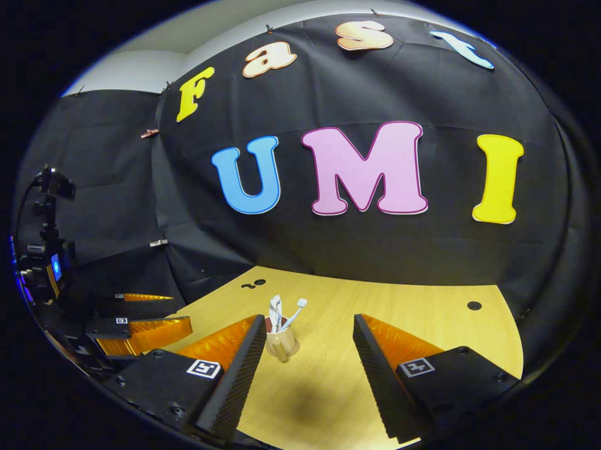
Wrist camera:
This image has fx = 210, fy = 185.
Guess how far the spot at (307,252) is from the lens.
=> about 78 centimetres
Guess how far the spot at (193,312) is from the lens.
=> about 62 centimetres
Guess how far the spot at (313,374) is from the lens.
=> about 33 centimetres
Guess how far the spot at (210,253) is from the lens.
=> about 102 centimetres
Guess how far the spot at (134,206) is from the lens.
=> about 75 centimetres
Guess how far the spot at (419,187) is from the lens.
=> about 50 centimetres
